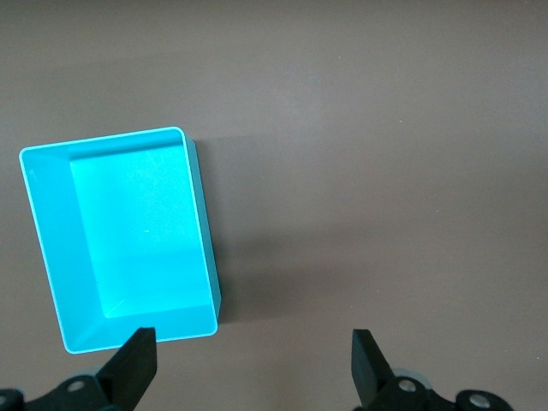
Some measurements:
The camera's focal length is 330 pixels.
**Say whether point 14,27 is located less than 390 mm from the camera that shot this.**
Nope

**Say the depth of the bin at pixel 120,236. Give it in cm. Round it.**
59 cm

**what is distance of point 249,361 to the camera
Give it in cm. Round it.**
63 cm

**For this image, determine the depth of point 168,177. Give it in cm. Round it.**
58 cm

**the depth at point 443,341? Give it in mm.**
629 mm

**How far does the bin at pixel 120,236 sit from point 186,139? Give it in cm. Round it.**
24 cm

